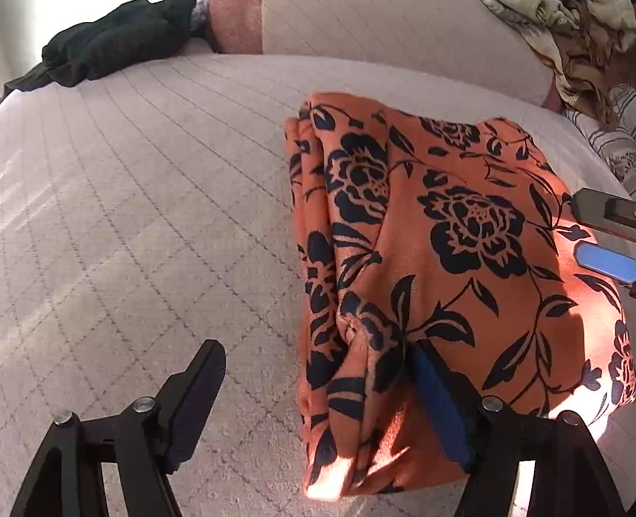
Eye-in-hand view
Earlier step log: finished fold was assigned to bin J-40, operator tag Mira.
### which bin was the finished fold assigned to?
Bin J-40.

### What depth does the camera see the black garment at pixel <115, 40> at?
13.5 inches

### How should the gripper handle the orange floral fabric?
Pinch it gently through all the layers at a folded edge and move slowly so the fold doesn't come apart.

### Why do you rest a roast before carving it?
Resting helps the meat hold on to its juices, so less runs out when you slice it.

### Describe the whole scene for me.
A folded orange cloth with a black floral print lies on a pale surface with a diamond quilted pattern, with dark gripper jaws at the bottom and another gripper reaching in from the right. A dark crumpled cloth sits at the back left and more patterned fabric is at the upper right. Bright sunlight falls across parts of the scene.

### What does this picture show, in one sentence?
Robot grippers are positioned around a folded orange floral cloth on a pale quilted surface.

